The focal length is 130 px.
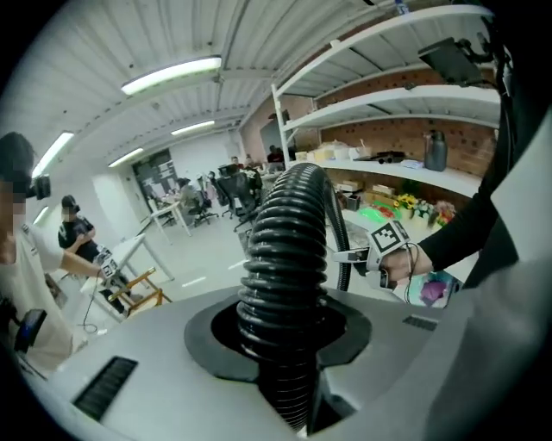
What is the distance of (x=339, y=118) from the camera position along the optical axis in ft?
3.335

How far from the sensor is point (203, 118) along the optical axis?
305.9 cm

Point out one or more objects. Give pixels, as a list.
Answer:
- hose [288, 249]

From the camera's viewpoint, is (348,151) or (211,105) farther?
(211,105)

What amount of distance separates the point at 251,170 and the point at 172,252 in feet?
7.297

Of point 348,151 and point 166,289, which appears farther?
point 166,289

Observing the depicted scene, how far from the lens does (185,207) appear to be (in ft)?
8.788

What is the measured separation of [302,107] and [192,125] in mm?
3125

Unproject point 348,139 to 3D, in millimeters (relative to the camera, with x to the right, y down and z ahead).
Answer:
(875, -986, 1333)

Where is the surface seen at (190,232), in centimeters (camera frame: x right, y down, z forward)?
(-207.1, 30.4, 276.5)

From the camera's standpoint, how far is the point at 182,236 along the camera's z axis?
264.4 centimetres

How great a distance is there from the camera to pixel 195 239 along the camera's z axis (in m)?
2.425

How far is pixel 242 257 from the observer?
1730 millimetres

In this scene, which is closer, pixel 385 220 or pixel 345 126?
pixel 385 220

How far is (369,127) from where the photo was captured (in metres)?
1.051

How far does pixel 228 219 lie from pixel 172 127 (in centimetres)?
337.9

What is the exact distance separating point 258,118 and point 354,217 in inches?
150.16

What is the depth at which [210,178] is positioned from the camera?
2.652 metres
